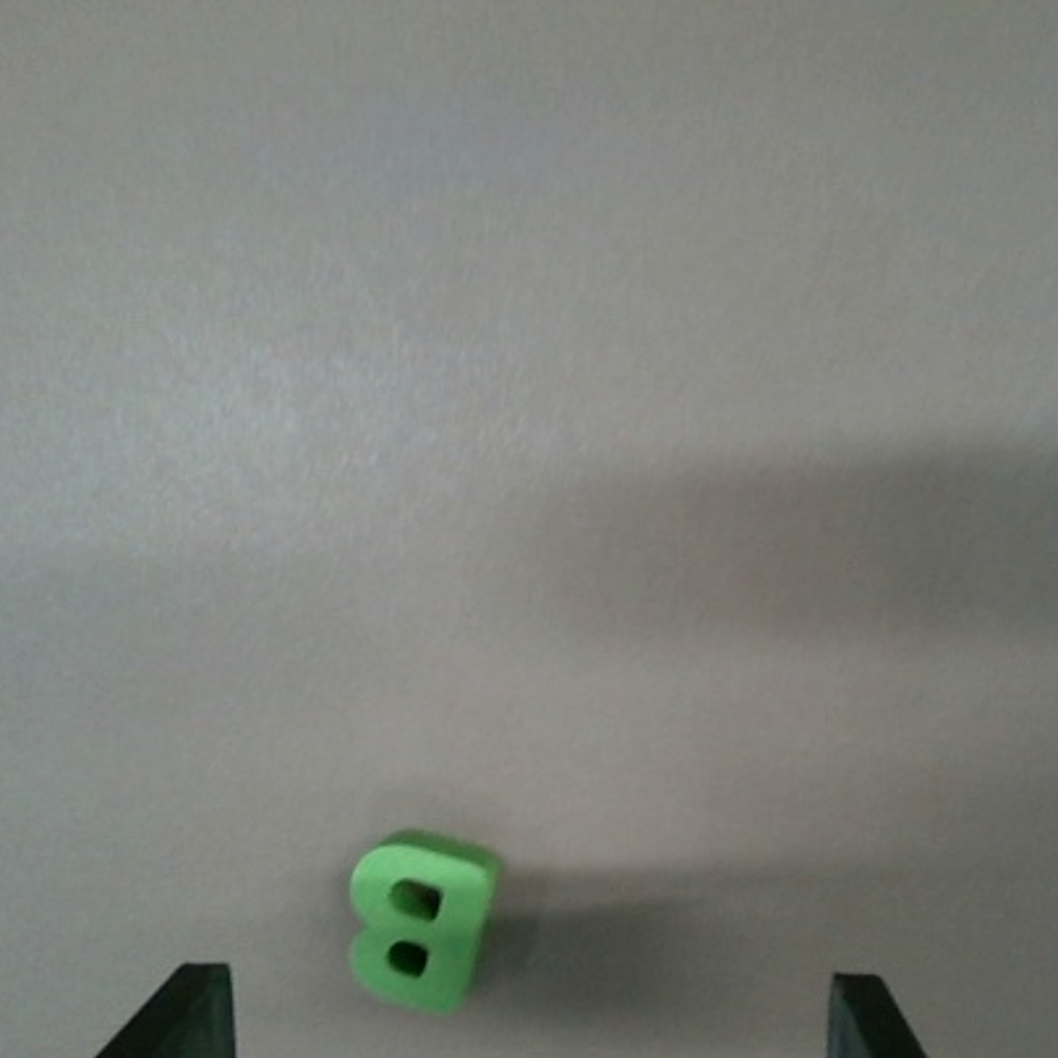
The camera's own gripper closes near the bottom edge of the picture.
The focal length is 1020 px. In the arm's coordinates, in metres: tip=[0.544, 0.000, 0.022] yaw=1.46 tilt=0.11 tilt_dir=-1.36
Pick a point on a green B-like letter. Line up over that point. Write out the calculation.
Green B-like letter: pixel (421, 894)
Going straight down, the gripper lands at: (558, 943)
Error right in the image ≈ -0.026 m
Error up in the image ≈ 0.010 m
Image right, in the arm's axes = (cos(yaw), sin(yaw)) = (cos(1.46), sin(1.46)) = (0.111, 0.994)
Image up, in the arm's axes = (-sin(yaw), cos(yaw)) = (-0.994, 0.111)
Move = error right × image right + error up × image up = -0.026 × (0.111, 0.994) + 0.010 × (-0.994, 0.111) = (-0.013, -0.025) m
New position = tip + move = (0.544, 0.000) + (-0.013, -0.025) = (0.531, -0.025) m
Length of the move = √((-0.013)² + (-0.025)²) = 0.028 m
Lined up before the move (within 0.02 m)? 0.028 ≥ 0.02, so no
